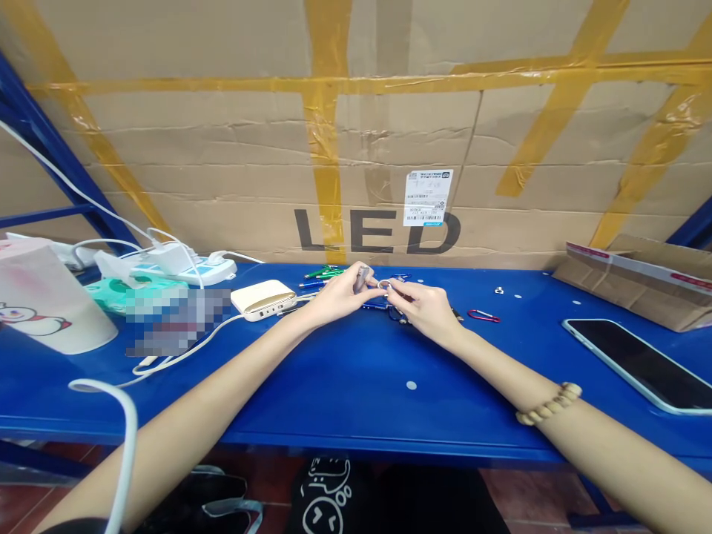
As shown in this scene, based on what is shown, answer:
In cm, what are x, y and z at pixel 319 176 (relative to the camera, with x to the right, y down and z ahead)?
(-6.4, -21.0, 41.6)

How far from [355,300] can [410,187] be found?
0.287 metres

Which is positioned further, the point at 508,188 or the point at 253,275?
the point at 253,275

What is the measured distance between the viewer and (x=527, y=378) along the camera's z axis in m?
0.217

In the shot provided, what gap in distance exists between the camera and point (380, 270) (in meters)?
0.521

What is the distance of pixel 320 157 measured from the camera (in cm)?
39.0

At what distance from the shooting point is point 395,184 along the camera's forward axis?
409 millimetres

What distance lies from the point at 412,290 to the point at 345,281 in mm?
85

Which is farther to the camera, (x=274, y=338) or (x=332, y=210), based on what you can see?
(x=332, y=210)

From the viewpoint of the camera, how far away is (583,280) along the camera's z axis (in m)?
0.419

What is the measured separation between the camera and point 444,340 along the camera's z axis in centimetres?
26.1

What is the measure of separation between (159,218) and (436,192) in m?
0.557

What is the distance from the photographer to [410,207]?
43.7 cm

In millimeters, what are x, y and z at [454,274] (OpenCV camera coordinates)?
(210, 21, 492)

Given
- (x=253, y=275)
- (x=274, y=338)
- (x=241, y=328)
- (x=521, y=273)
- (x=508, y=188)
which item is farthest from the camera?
(x=253, y=275)

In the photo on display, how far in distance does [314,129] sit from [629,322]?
24.55 inches

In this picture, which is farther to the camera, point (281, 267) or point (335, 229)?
point (281, 267)

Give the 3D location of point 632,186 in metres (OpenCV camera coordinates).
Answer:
(0.465, -0.178, 0.379)

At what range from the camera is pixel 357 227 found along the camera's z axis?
1.567 feet

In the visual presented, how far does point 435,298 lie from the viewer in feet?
0.896

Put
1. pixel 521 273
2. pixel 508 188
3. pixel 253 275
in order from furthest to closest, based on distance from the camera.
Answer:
pixel 253 275
pixel 521 273
pixel 508 188

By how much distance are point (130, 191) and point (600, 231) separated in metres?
0.903

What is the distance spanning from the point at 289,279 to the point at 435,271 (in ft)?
1.193
